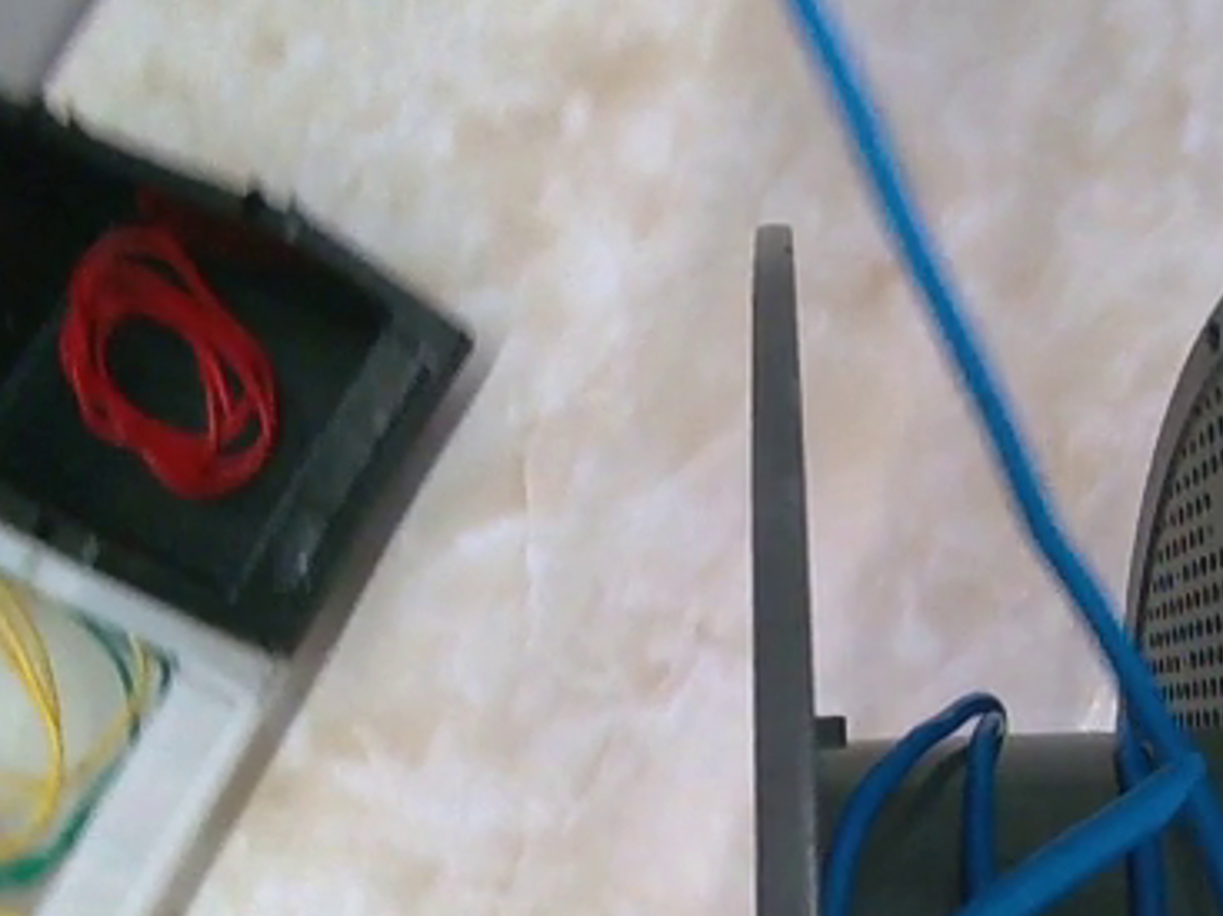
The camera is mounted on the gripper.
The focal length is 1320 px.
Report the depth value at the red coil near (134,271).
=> About 465 mm
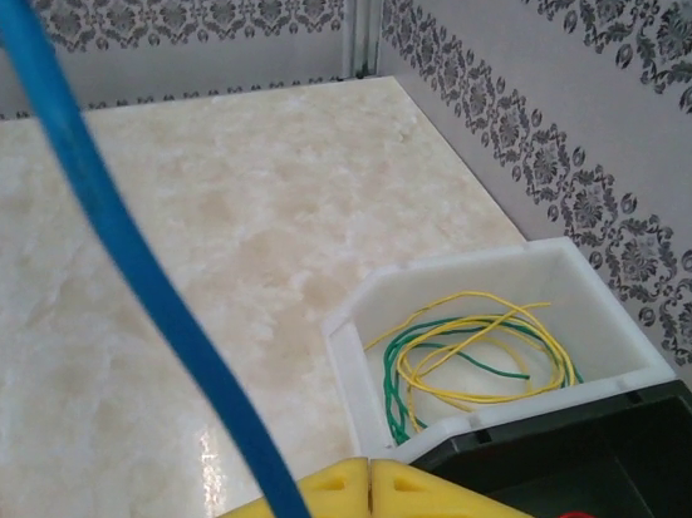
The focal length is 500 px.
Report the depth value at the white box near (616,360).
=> About 299 mm
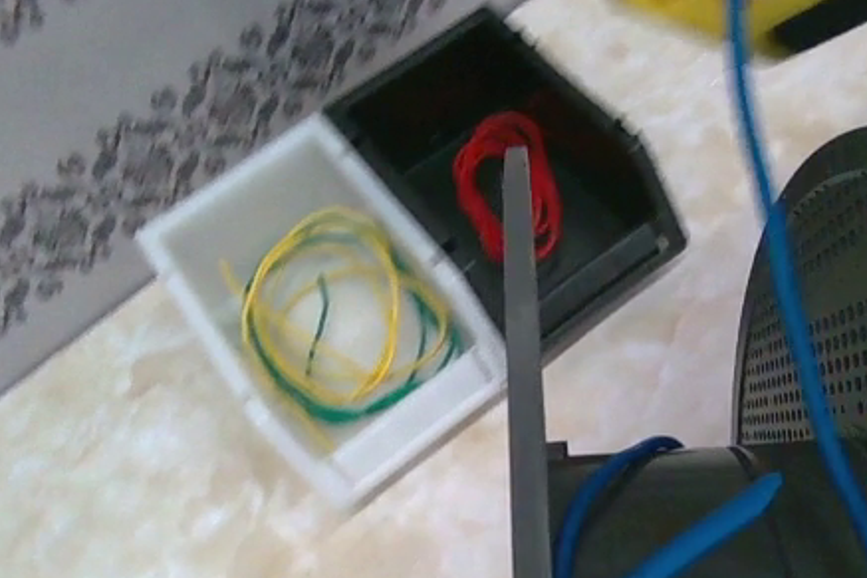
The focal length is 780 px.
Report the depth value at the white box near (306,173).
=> About 446 mm
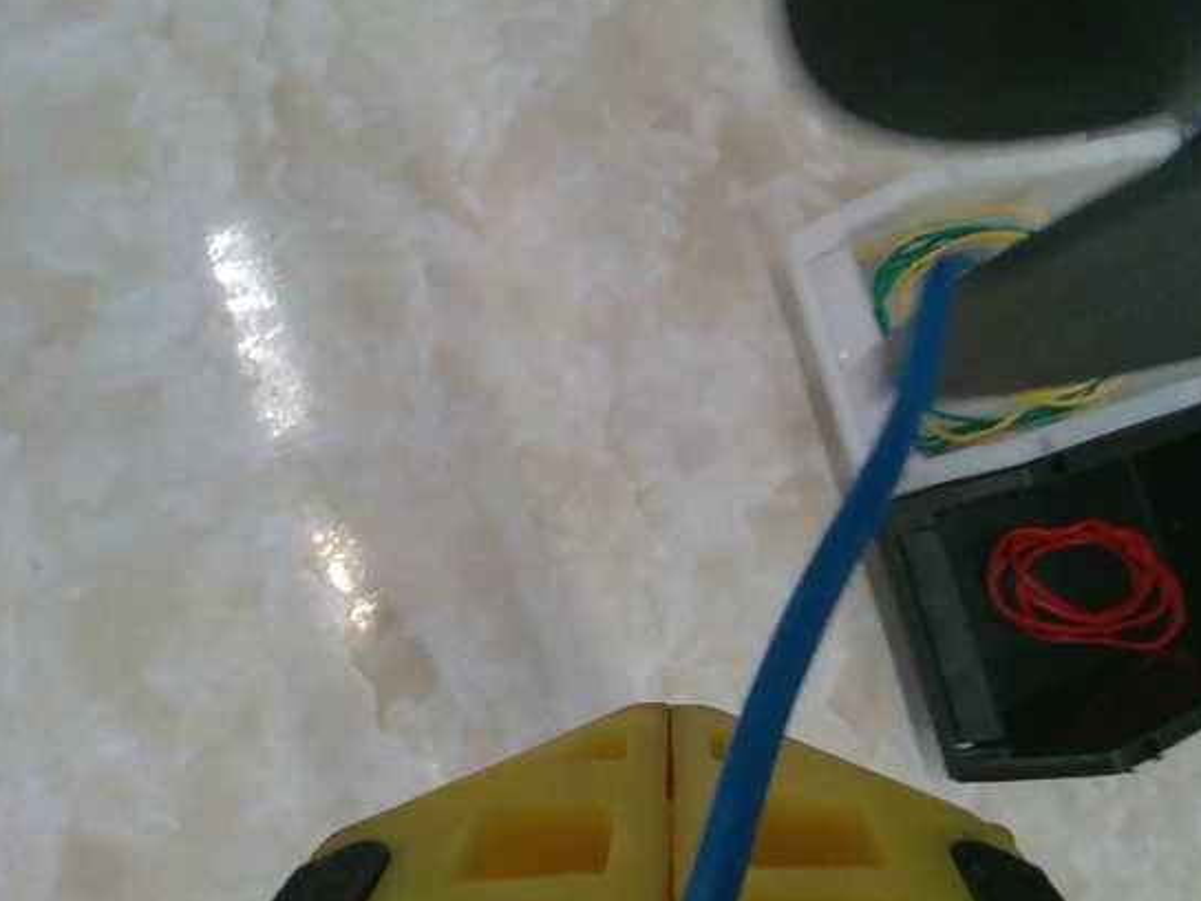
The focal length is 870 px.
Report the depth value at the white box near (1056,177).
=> About 375 mm
